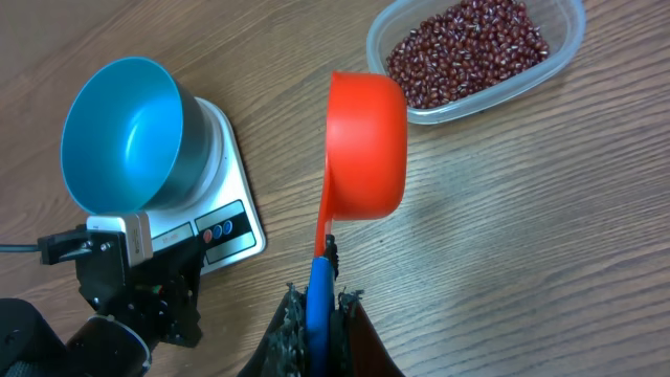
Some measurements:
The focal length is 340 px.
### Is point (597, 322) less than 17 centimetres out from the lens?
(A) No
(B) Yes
(A)

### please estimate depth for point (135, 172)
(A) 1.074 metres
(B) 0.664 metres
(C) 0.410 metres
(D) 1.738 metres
(C)

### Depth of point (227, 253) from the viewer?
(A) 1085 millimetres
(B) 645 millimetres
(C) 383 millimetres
(C)

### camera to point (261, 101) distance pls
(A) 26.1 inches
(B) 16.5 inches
(B)

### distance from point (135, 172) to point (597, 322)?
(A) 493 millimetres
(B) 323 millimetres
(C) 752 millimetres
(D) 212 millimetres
(A)

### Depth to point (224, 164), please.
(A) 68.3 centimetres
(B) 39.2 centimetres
(B)

